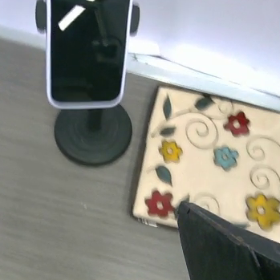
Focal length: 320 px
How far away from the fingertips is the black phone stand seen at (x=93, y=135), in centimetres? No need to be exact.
30 centimetres

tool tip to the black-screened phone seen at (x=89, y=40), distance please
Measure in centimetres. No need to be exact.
18 centimetres

